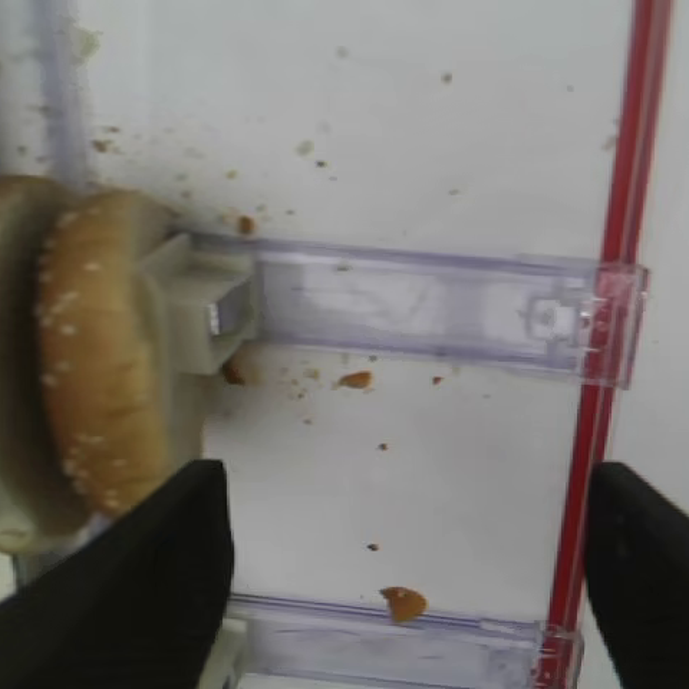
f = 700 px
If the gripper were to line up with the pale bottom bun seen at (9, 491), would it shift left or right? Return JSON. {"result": "left"}
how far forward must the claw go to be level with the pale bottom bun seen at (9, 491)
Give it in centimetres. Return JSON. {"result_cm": 2.7}
